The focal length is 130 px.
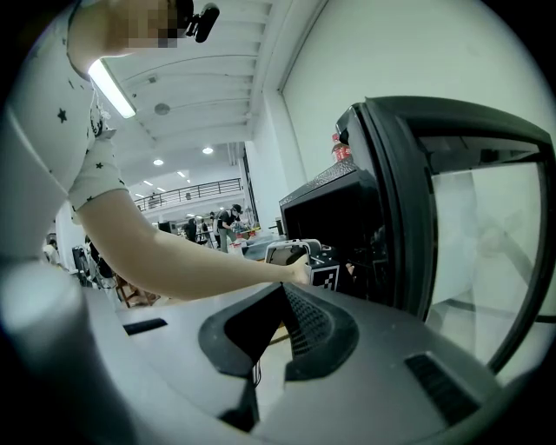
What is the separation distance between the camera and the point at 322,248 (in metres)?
0.249

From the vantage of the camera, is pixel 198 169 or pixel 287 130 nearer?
pixel 287 130

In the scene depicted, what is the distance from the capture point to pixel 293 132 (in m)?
1.254

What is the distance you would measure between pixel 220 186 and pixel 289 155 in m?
3.808

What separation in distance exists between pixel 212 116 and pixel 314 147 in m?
1.896

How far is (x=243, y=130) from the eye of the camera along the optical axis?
7.016 feet

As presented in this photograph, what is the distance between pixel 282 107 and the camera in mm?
1254

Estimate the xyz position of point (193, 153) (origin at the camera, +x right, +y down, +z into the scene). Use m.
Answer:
(-3.112, -2.263, 3.851)

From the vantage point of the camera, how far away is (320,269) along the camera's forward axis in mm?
170

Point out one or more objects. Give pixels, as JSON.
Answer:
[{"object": "fridge", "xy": [334, 209]}, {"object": "open door", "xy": [408, 217]}]

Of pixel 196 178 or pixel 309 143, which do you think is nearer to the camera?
pixel 309 143

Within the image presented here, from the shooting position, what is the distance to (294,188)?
4.012 ft

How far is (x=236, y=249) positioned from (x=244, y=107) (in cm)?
224.4

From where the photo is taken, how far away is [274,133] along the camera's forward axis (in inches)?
48.45

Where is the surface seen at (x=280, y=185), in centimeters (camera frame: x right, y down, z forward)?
(-1.5, -34.3, 138.1)

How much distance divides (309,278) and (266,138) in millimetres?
1778

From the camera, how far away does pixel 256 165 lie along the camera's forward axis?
92.81 inches
